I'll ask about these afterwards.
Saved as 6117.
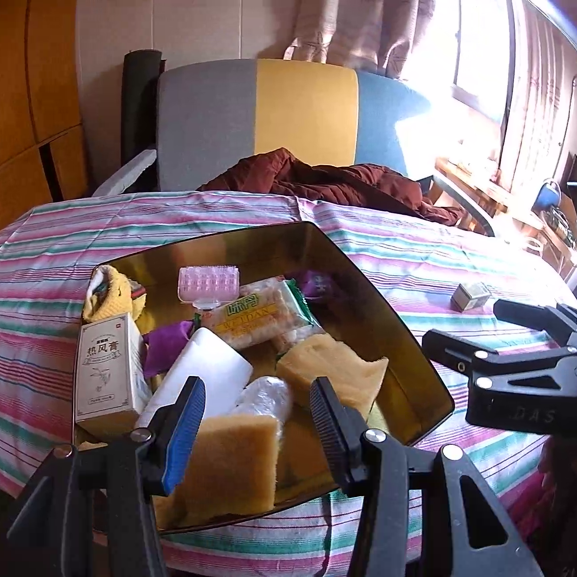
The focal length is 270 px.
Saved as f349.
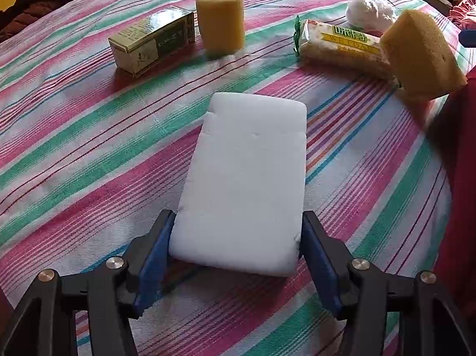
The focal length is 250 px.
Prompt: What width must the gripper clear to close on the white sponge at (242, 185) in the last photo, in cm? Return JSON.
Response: {"estimate_cm": 5.7}

